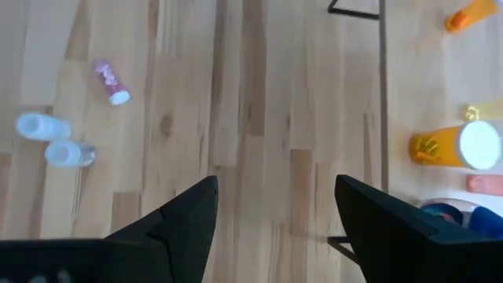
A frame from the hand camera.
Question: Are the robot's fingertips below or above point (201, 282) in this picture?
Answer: above

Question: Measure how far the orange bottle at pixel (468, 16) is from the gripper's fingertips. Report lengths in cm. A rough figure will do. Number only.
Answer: 34

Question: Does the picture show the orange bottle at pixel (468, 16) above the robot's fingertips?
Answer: yes

